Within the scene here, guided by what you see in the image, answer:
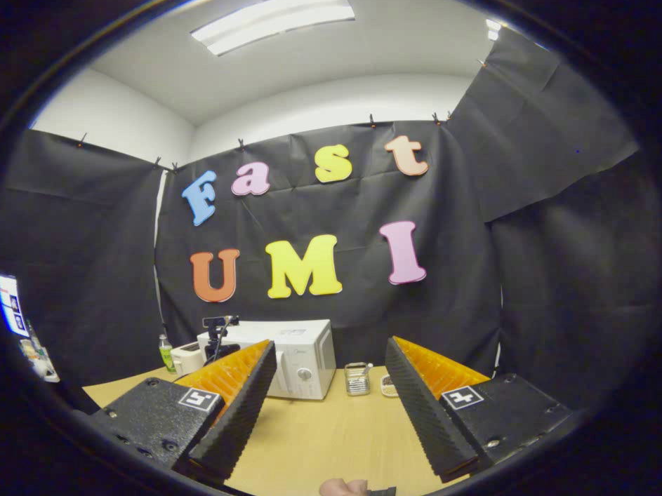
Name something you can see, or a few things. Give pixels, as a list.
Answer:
- wooden table (321,439)

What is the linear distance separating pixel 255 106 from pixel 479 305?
262.3 centimetres

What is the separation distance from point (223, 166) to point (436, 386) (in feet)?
4.787

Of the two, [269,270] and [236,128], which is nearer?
[269,270]

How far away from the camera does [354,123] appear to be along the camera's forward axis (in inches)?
45.35

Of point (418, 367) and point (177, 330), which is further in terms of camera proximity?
point (177, 330)

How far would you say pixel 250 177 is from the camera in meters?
1.144

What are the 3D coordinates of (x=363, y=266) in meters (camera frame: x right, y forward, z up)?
(0.147, 0.990, -0.092)

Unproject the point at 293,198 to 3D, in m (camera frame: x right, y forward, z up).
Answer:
(-0.190, 1.101, 0.287)

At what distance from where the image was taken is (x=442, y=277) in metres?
0.927

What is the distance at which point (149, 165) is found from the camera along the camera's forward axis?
105.2 cm

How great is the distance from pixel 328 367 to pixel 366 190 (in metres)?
0.887

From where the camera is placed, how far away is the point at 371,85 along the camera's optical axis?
63.68 inches

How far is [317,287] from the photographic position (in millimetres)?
1000

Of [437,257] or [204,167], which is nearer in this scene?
[437,257]

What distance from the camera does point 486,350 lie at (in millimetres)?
799

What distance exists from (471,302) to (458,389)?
3.331 feet

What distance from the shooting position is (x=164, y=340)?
666 millimetres
